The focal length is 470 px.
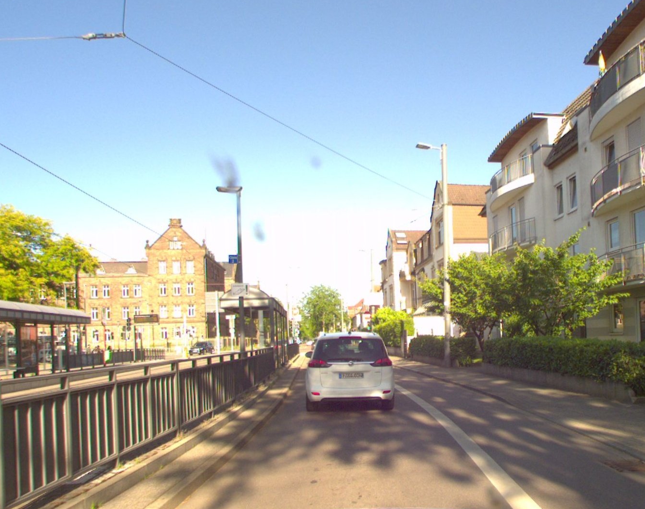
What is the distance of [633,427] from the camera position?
6245 mm

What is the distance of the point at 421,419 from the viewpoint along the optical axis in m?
7.96

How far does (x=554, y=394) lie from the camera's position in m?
9.73

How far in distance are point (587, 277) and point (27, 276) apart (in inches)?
1646

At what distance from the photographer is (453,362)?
1929 cm

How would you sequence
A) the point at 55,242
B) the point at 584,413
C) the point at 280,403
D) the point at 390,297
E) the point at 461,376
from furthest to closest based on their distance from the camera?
the point at 390,297 → the point at 55,242 → the point at 461,376 → the point at 280,403 → the point at 584,413

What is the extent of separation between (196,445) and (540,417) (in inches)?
226

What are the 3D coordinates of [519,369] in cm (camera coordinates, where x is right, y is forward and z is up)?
(581, 1280, -331)

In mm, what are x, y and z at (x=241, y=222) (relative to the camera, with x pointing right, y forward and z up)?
(-1737, 11147, 642)

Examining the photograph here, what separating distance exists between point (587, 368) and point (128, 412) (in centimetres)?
900

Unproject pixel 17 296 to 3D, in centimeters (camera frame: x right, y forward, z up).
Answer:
(-2231, 3812, -338)

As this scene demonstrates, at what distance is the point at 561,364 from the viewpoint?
10562 millimetres

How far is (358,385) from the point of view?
858cm

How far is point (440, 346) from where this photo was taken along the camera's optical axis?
67.8ft

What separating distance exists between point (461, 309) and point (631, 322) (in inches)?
268

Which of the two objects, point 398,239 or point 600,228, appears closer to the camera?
point 600,228

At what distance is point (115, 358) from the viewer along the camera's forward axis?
3175cm

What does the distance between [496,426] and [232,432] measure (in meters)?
4.19

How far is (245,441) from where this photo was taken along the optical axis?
6640 mm

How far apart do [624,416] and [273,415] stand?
6.37m

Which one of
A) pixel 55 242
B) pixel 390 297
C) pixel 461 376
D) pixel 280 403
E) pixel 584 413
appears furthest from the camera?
pixel 390 297

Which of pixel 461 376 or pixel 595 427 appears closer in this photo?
pixel 595 427
